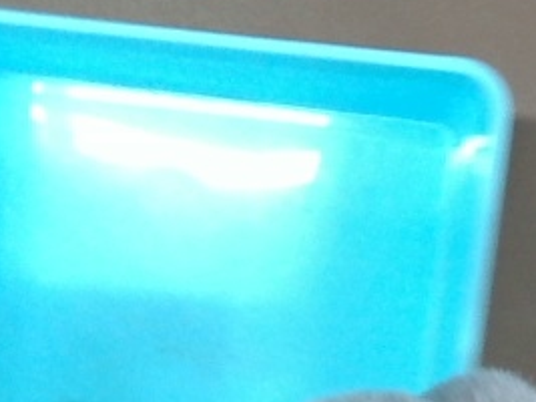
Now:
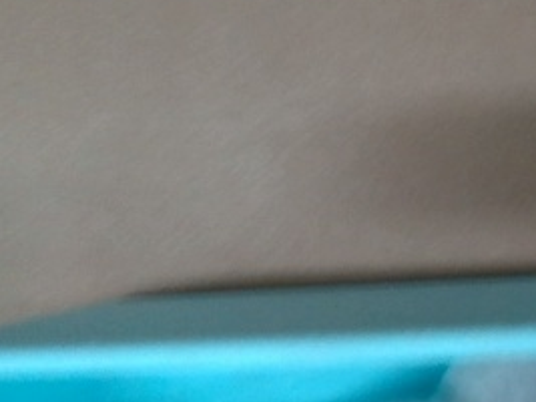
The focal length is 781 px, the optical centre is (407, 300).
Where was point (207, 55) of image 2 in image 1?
out of view
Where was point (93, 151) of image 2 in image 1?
out of view
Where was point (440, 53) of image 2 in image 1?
out of view
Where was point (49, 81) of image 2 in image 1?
out of view
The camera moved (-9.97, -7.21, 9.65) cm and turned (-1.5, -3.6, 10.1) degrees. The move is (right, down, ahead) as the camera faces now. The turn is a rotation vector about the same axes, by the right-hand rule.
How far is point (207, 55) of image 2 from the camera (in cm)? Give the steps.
In image 1: out of view, so can't triangulate
Estimated depth ≈ 21.4 cm
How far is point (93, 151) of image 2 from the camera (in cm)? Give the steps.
In image 1: out of view, so can't triangulate
Estimated depth ≈ 22.0 cm
